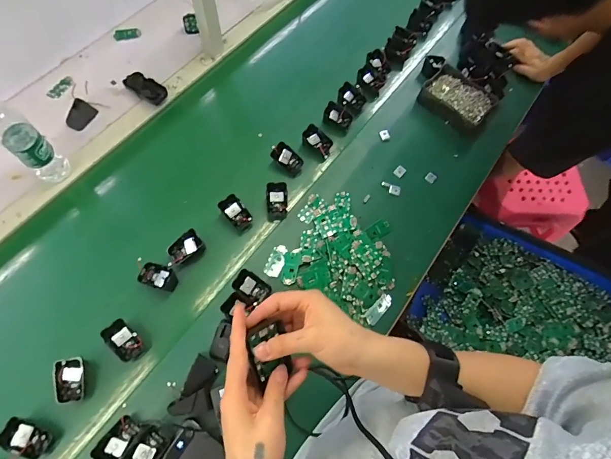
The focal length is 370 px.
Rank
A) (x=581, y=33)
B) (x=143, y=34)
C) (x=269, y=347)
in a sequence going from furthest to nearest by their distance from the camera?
1. (x=143, y=34)
2. (x=581, y=33)
3. (x=269, y=347)

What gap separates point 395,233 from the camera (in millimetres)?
772

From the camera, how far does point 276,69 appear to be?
97.3cm

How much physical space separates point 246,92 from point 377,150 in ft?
1.20

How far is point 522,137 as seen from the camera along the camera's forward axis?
42.24 inches

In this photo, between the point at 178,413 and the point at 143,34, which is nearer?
the point at 178,413

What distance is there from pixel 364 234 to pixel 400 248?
0.09 meters

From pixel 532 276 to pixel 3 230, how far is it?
1.22 meters

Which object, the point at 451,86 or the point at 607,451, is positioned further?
the point at 451,86

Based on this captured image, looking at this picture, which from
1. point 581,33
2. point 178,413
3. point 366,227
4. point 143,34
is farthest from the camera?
point 143,34

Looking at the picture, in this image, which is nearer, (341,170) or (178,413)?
(178,413)

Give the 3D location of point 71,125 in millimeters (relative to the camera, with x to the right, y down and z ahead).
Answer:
(-525, -233, 824)

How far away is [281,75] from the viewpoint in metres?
0.98

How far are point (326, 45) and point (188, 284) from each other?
779mm

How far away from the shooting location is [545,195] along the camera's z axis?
114.4 cm

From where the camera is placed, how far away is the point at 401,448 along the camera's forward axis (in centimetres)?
29.0

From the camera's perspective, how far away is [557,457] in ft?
0.67

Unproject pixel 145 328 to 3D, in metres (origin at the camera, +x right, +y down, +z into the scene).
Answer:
(-0.293, 0.181, 0.673)

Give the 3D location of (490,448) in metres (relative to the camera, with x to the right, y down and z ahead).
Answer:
(0.120, 0.142, 0.238)

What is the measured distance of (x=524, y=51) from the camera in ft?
3.29

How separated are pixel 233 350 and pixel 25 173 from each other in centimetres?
72.6

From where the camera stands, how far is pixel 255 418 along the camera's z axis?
33.6 cm

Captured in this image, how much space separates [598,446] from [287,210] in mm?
629
